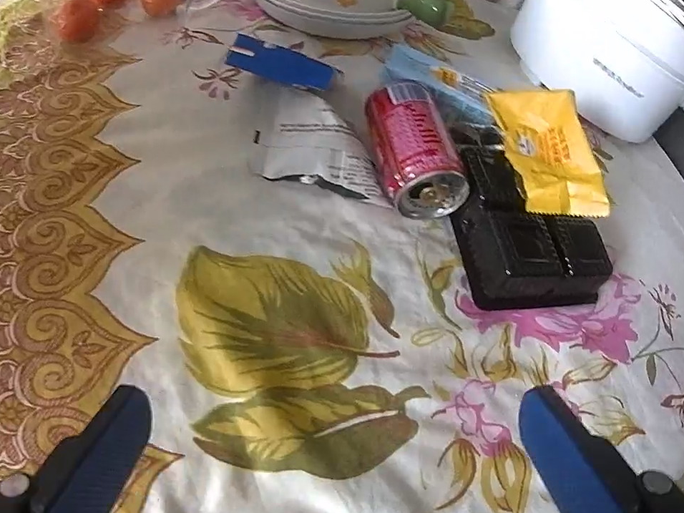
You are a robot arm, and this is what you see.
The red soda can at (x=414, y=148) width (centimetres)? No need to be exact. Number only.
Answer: 5
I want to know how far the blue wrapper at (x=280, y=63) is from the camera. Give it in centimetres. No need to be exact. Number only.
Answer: 25
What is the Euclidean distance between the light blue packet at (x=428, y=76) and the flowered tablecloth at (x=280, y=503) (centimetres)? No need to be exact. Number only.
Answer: 29
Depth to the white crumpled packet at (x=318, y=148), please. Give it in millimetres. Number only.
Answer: 271
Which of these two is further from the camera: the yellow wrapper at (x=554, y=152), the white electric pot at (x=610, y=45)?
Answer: white electric pot
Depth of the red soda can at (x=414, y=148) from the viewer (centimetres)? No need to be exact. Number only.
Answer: 25
